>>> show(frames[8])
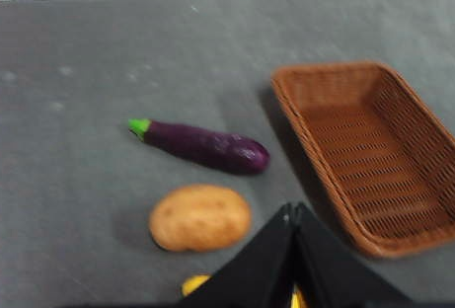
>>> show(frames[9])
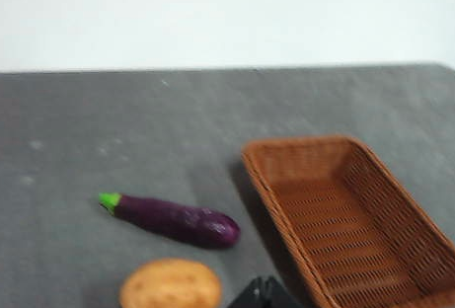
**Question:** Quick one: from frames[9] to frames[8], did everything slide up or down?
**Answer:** up

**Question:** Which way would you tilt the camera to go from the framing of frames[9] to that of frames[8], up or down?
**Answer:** down

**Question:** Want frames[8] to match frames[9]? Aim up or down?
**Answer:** up

